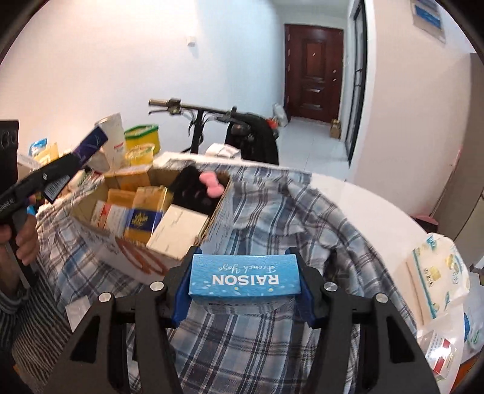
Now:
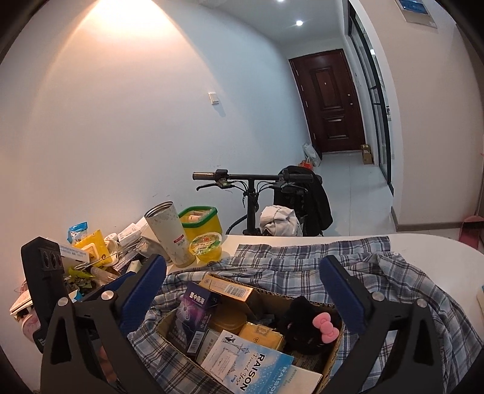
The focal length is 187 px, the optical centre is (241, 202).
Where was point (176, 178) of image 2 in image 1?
[135, 106]
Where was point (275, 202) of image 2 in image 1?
[225, 143]
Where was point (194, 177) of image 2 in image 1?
[150, 103]
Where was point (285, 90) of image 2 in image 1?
[270, 50]
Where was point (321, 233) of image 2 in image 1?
hidden
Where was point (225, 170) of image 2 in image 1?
[179, 100]
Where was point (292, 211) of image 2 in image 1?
[239, 152]
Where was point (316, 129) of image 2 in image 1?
[292, 93]
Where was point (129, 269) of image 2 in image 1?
[74, 177]
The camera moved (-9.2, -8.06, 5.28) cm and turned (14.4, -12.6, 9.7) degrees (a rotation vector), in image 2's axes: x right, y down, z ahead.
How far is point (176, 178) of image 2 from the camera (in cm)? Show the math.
Same point in image 1: (135, 106)
Lens distortion: too large to triangulate
Depth by eye ≈ 96.2 cm
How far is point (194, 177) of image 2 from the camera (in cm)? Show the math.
Same point in image 1: (150, 103)
Lens distortion: too large to triangulate
Depth by eye ≈ 76.7 cm
